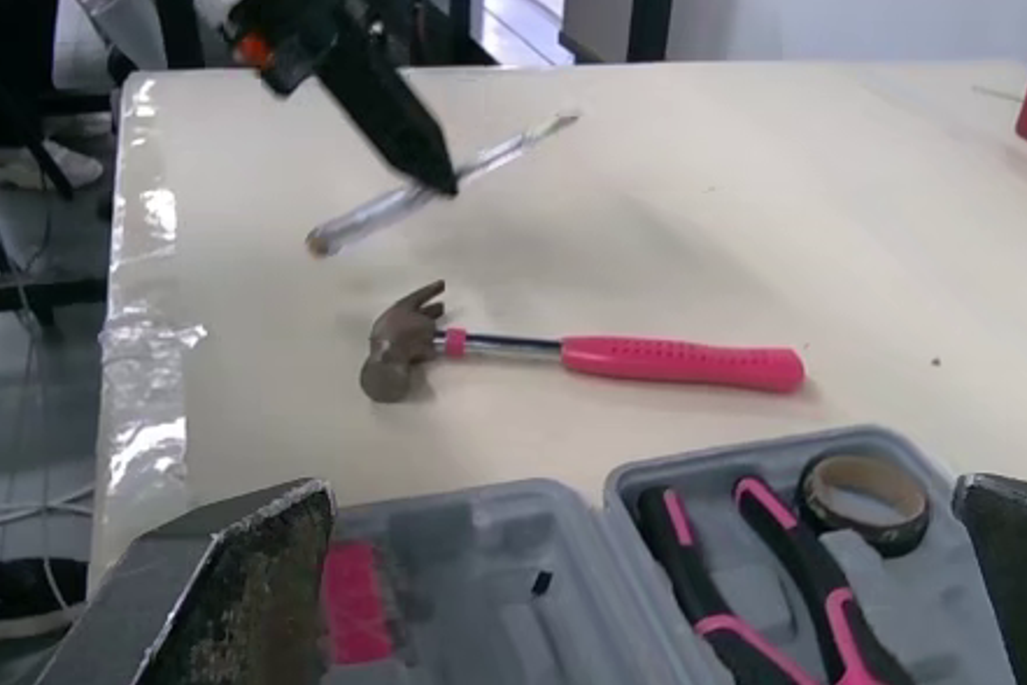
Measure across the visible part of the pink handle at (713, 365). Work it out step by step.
True size ~ 10.0 cm
Edge pixels: (561, 355), (805, 371)
Size in pixels = sqrt((805 - 561)**2 + (371 - 355)**2) = 245 px
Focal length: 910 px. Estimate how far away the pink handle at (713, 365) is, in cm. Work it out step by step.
Distance = focal length * true size / size in pixels = 910 * 10.0 / 245 = 37.1 cm
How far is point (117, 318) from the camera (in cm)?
38.4
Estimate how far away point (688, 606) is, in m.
0.26
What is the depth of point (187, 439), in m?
0.33
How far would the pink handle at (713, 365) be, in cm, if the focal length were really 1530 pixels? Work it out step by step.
Distance = focal length * true size / size in pixels = 1530 * 10.0 / 245 = 62.4 cm
